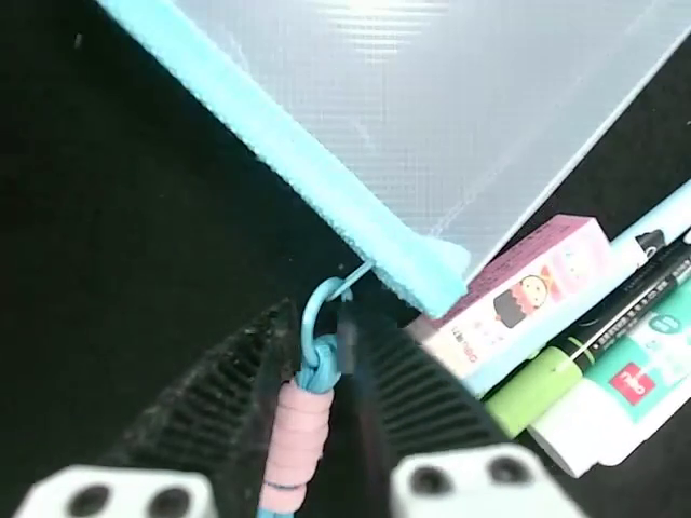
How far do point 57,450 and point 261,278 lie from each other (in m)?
0.068

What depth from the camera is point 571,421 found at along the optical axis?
0.143m

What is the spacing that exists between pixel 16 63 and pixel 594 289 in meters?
0.162

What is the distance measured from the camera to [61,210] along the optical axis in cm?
12.2

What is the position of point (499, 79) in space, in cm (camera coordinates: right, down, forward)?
(4.6, -5.1, 14.3)

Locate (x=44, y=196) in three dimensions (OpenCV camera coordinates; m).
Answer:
(-0.073, -0.014, 0.121)

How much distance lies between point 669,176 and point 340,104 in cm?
11.0

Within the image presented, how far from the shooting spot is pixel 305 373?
0.127 metres

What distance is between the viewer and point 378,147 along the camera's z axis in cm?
13.8

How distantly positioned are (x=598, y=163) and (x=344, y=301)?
3.55 inches

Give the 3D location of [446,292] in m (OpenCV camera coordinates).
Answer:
(0.023, 0.008, 0.106)

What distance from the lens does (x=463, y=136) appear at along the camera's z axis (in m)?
0.142

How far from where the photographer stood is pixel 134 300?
12.7cm

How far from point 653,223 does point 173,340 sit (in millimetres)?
143

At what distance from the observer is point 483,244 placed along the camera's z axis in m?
0.146

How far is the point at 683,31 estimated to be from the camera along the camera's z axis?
0.500ft

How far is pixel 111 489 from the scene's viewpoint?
2.88 inches
